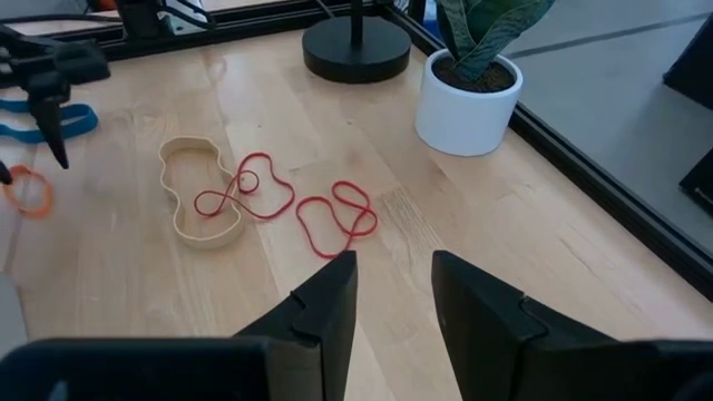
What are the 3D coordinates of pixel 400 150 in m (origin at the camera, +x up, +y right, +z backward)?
(0.055, 0.045, -0.384)

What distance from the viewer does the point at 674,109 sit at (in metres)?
1.905

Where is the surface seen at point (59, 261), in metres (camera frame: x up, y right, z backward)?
(-0.047, -0.241, -0.289)

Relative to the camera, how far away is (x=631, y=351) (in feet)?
0.124

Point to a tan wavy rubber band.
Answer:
[192,186]

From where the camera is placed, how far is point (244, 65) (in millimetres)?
497

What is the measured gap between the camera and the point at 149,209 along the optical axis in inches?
12.81

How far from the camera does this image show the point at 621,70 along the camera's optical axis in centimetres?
216.9

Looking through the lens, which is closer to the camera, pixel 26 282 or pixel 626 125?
pixel 26 282

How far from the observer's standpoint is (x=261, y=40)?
21.58 inches

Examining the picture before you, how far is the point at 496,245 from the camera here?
12.05 inches

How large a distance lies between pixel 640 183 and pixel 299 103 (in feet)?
5.600

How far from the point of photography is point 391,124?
0.415 meters

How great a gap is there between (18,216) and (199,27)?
1.128 feet

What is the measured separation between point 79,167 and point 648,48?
123.22 inches

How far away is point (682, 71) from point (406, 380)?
2.622m

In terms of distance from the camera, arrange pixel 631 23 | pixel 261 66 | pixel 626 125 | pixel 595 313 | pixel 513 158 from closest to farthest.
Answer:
pixel 595 313, pixel 513 158, pixel 261 66, pixel 626 125, pixel 631 23
